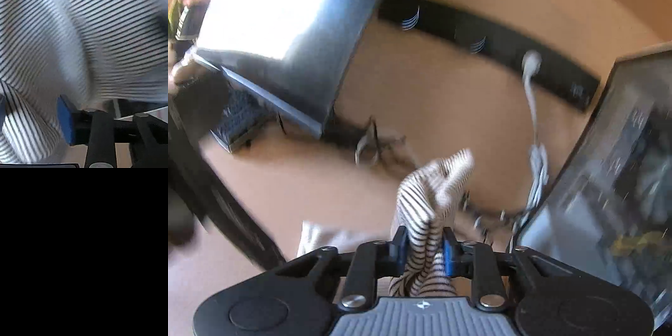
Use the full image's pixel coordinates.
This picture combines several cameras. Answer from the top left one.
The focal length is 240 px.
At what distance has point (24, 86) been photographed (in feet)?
0.465

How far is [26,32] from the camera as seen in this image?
146mm

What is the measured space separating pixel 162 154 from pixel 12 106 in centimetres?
9.8

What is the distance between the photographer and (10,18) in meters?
0.140

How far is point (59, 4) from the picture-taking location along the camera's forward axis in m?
0.157

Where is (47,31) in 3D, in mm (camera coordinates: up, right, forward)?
(36, -25, 157)

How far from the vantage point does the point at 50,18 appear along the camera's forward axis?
157mm

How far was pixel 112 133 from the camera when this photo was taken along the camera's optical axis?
0.090 m

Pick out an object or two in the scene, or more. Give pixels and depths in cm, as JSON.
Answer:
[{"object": "striped garment", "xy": [62, 11], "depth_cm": 15.8}]

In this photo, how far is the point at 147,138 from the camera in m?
0.082

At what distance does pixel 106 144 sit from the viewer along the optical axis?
0.082 m

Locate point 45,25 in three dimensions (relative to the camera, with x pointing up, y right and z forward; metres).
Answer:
(0.040, -0.026, 0.156)

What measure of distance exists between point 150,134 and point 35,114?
0.085 meters
